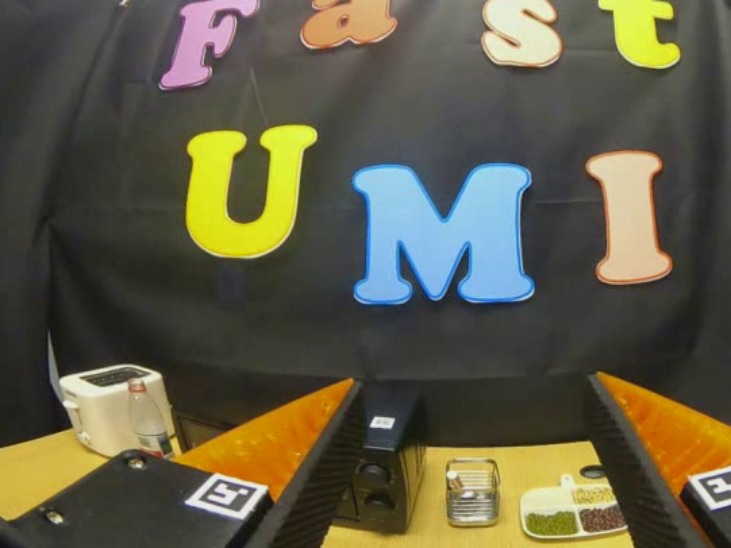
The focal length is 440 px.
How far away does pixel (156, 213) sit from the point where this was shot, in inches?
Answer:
36.6 in
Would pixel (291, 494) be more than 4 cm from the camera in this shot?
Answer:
Yes
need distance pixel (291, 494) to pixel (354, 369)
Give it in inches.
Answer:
30.1 in
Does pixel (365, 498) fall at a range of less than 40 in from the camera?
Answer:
Yes
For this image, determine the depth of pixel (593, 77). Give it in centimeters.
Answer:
71.3 cm
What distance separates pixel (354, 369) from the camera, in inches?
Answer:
33.0 in
